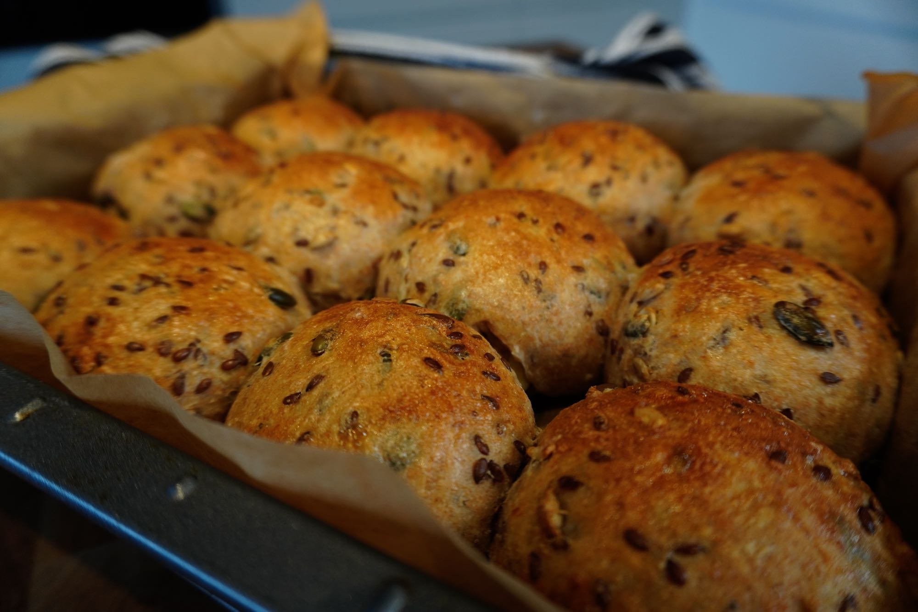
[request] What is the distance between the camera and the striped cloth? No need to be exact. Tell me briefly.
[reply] Somewhere near 43 cm.
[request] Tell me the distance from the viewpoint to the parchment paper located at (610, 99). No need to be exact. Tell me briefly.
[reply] The depth is 37 cm.
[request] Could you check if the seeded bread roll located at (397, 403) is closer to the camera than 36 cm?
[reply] yes
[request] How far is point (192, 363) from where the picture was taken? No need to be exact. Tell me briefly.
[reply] The depth is 25 cm.
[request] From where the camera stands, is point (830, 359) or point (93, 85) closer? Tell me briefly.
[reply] Point (830, 359), I think.
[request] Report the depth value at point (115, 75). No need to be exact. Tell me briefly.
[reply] Depth: 39 cm.
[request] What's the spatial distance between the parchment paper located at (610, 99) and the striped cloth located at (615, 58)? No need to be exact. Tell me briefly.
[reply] The distance is about 8 cm.
